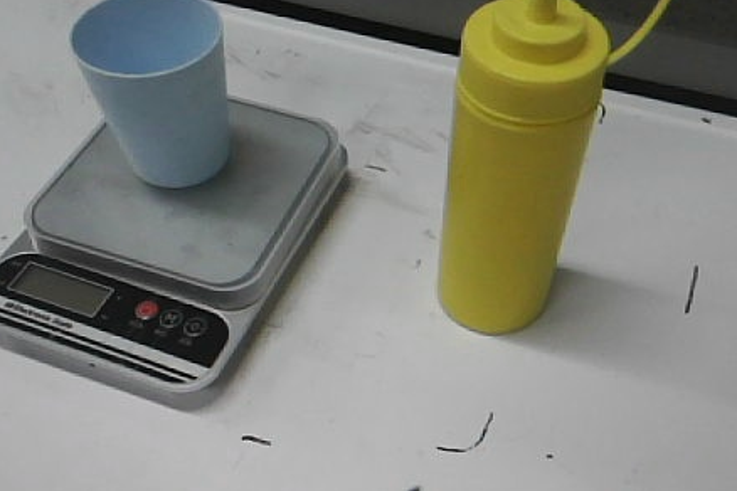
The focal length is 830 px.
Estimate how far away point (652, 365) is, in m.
0.449
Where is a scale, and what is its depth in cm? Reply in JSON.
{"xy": [137, 286], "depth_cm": 45.0}
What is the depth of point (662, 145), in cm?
55.4
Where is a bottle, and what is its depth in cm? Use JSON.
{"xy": [532, 51], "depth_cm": 32.8}
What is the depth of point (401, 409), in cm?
43.0
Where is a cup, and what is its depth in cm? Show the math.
Position in the image: (147, 47)
Edges: (104, 111), (223, 61)
Size in pixels = sqrt((223 - 104)^2 + (111 - 61)^2) = 129 px
Real size: about 6.5 cm
Distance from the camera = focal length * real size / size in pixels = 830 * 6.5 / 129 = 41.8 cm
